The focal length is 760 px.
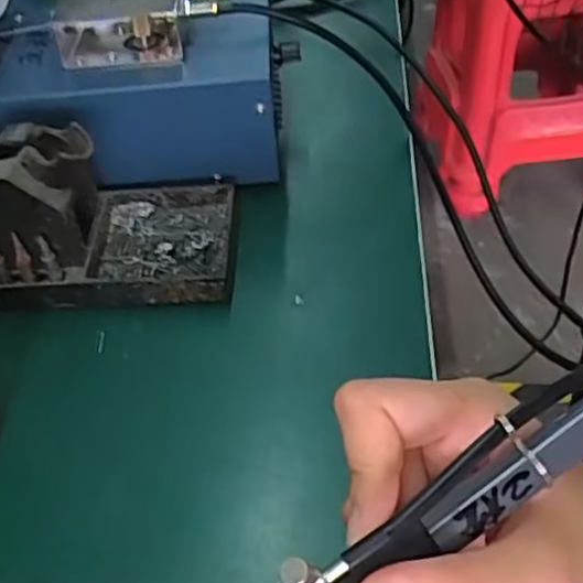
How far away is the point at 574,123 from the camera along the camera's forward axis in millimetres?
1454

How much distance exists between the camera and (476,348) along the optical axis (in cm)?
133.0

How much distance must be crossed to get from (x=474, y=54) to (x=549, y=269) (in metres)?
0.479

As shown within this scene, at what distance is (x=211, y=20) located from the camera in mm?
411

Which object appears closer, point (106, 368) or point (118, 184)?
point (106, 368)

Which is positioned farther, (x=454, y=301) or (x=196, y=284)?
(x=454, y=301)

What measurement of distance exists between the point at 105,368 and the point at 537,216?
1410 millimetres

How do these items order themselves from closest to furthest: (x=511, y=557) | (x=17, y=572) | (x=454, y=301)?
(x=511, y=557)
(x=17, y=572)
(x=454, y=301)

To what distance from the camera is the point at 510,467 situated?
209 millimetres

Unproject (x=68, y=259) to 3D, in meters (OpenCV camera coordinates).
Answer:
(-0.107, -0.015, 0.363)

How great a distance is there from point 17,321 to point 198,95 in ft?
0.472

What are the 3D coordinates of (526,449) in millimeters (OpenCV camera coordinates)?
(64, 43, 211)

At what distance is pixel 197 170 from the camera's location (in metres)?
0.421

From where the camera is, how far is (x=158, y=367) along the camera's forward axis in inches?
13.30

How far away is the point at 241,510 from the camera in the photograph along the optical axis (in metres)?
0.284

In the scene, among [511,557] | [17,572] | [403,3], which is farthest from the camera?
[403,3]

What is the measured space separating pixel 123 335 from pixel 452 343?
1.050 m

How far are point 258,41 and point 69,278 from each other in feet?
0.519

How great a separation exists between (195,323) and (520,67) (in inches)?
61.64

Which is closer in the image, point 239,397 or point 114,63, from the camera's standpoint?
point 239,397

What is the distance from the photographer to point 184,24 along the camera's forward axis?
0.408 m

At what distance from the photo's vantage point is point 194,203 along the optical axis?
1.350 feet

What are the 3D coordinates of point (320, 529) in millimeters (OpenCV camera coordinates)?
(10, 87, 278)
